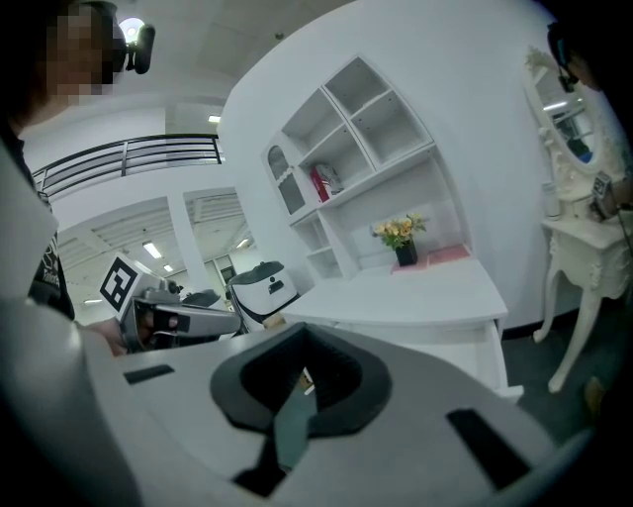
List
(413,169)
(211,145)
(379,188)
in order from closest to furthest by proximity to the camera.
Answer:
(413,169) < (379,188) < (211,145)

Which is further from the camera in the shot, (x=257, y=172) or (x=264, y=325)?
(x=257, y=172)

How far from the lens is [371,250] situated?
102.2 centimetres

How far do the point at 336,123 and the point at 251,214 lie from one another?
1.506m

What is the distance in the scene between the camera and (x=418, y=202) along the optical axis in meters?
0.726

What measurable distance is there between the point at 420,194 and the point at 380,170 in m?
0.322

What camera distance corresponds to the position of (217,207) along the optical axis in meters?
2.666

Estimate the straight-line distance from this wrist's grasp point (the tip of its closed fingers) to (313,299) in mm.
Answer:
829

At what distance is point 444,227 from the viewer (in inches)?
26.25

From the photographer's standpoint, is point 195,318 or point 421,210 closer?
point 195,318

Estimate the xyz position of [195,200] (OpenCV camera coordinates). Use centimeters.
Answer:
(-176.4, -81.6, 194.0)

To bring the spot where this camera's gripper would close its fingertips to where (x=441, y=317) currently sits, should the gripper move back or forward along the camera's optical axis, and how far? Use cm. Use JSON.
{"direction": "forward", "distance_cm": 21.2}

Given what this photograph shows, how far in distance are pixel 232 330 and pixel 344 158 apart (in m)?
1.119

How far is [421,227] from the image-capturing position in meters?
0.575

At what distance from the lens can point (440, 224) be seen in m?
0.678

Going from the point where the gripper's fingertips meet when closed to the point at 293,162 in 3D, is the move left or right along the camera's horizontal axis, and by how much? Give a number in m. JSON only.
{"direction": "left", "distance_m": 0.094}

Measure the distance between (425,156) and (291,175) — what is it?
0.809m

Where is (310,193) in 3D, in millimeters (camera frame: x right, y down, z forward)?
(10, -378, 916)

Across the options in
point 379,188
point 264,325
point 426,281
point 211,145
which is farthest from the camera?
point 211,145

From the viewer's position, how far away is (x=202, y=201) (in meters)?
2.086

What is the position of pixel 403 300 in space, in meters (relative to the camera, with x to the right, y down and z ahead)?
(0.354, 0.179, 0.491)

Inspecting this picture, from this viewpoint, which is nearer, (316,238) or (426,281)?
(426,281)

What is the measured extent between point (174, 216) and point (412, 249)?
95.02 inches

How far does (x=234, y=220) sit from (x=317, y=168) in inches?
140.88

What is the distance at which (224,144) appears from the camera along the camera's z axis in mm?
1971

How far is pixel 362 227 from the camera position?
101.6cm

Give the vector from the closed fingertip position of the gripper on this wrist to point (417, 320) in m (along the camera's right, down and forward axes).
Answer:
(0.330, 0.147, 0.255)
